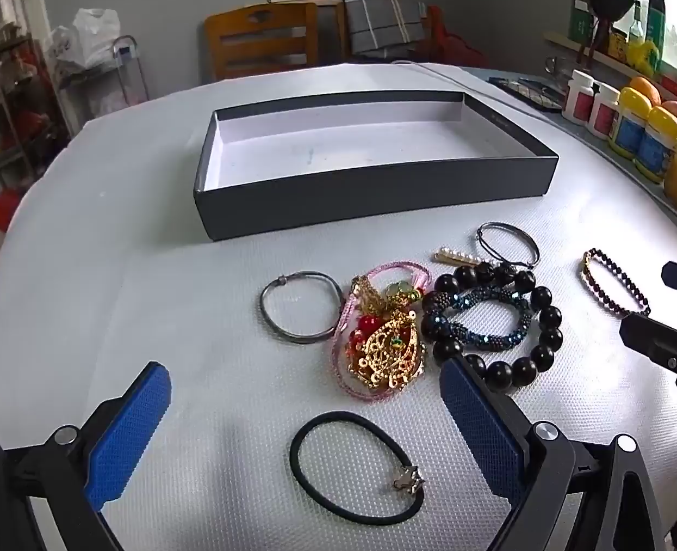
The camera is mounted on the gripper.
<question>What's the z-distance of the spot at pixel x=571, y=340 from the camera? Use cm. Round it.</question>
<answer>16</answer>
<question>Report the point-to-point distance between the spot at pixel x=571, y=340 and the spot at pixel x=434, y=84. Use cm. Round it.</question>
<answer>49</answer>
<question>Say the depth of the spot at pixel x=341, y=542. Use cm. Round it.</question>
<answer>10</answer>
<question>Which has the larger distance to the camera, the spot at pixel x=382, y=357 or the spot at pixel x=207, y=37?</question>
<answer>spot at pixel x=207, y=37</answer>
